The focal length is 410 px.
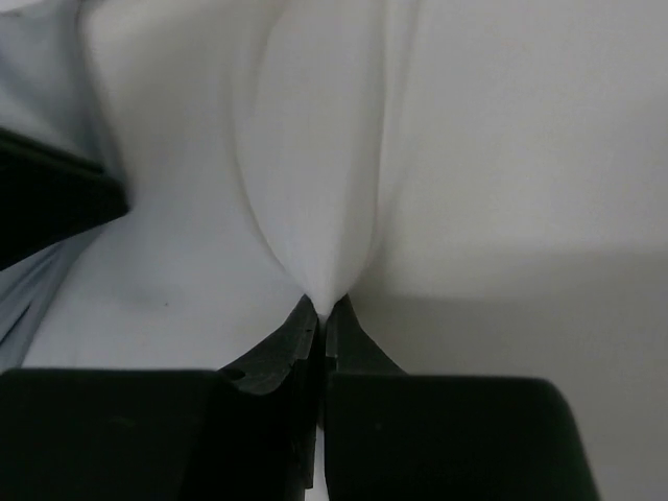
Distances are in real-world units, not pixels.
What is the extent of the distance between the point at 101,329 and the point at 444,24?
18.0 cm

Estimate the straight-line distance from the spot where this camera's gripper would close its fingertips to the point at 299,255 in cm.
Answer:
2.0

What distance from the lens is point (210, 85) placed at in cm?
15.5

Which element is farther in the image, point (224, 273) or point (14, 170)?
point (224, 273)

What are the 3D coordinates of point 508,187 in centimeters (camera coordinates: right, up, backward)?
(5.9, 2.1, -14.5)

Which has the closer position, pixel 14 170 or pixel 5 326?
pixel 14 170

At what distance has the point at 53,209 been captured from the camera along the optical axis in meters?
0.137

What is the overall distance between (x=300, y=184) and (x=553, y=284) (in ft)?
0.318

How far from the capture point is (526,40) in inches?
5.56

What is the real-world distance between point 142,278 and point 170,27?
0.099 m

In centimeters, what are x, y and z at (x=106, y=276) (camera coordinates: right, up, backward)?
(-10.0, -1.2, -17.2)

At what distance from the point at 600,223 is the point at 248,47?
14.1 centimetres

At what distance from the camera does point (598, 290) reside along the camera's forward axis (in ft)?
0.460

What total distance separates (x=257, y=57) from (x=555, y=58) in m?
0.107

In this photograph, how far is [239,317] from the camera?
0.531 feet

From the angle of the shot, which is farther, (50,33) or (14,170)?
(50,33)

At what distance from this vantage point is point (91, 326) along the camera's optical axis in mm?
173

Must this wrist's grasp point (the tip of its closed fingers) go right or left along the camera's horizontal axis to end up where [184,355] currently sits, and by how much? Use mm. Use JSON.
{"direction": "left", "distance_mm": 58}

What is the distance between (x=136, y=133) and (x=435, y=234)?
0.405 feet

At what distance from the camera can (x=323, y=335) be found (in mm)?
105

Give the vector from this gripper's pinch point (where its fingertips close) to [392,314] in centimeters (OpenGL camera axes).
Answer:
(2.4, -0.6, -0.4)

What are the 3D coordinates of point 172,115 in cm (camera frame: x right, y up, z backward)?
(-6.6, 5.1, -15.8)

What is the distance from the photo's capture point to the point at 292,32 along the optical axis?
0.489ft

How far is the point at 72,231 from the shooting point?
14.5 cm
